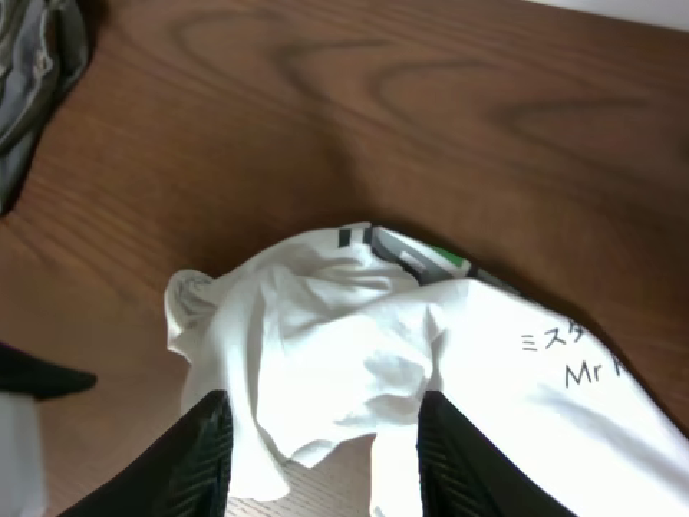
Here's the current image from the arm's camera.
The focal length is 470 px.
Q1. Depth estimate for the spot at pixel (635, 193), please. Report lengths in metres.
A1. Seen from the camera, the spot at pixel (635, 193) lies at a depth of 0.338 m.

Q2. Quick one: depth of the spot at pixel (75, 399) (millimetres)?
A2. The distance from the camera to the spot at pixel (75, 399) is 366 mm.

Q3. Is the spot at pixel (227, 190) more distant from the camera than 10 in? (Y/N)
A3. Y

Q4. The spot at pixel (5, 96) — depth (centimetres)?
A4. From where the picture was taken, the spot at pixel (5, 96) is about 39.8 cm away.

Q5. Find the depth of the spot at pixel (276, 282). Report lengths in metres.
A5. In this image, the depth of the spot at pixel (276, 282) is roughly 0.291 m.

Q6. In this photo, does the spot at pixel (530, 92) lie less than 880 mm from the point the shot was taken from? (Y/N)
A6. Y

